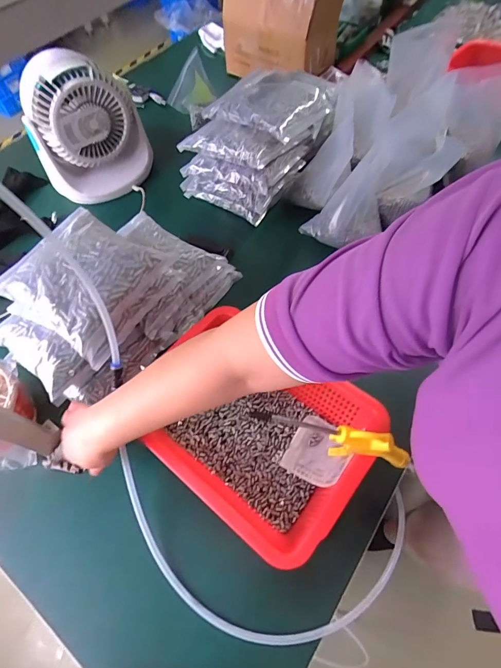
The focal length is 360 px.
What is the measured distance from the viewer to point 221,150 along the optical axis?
71.9 centimetres

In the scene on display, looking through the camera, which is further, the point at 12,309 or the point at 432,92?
the point at 432,92

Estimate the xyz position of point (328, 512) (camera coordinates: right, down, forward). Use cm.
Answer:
(9.1, 20.8, 42.2)

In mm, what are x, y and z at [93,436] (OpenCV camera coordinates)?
(-167, 109, 386)

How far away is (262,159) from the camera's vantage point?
69.8 centimetres

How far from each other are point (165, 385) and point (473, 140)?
31.32 inches

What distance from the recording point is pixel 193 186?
0.805m

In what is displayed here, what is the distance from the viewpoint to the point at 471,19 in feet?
3.560

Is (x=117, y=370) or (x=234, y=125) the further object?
(x=234, y=125)

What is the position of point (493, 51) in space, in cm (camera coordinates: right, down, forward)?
(67.3, -78.1, 100.2)

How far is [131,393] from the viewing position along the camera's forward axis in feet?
1.144

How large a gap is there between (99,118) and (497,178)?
0.817 m

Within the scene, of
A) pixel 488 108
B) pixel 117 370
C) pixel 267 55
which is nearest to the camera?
pixel 117 370

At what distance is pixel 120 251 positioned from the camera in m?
0.508

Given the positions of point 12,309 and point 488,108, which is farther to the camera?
point 488,108

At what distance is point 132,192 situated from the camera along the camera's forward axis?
87.3cm

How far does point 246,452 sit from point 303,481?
89 millimetres

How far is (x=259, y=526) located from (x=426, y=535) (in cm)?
41.4

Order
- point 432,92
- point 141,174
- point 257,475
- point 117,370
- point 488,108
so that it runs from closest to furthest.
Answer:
point 117,370 < point 257,475 < point 432,92 < point 488,108 < point 141,174

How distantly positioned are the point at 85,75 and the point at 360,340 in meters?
0.807

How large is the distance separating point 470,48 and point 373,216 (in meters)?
0.661

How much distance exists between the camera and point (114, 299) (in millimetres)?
483

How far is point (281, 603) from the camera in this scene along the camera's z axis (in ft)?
1.506
